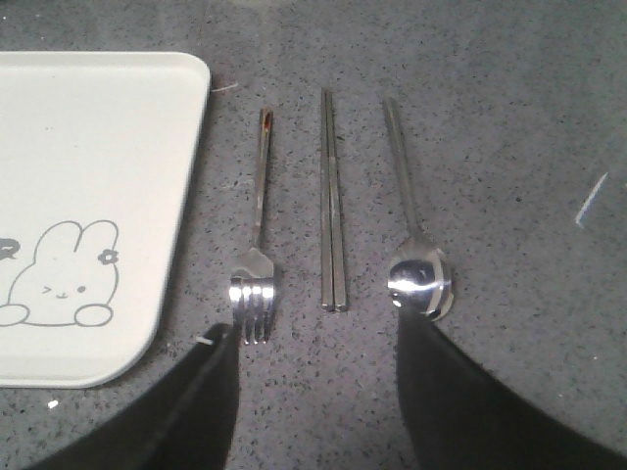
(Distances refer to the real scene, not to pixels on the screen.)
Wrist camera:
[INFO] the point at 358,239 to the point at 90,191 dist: 17.7 cm
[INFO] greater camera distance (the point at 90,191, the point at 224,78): The point at 224,78
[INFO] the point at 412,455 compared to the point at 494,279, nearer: The point at 412,455
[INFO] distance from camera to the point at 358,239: 29.4 cm
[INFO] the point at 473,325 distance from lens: 26.0 cm
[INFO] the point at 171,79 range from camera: 38.5 cm
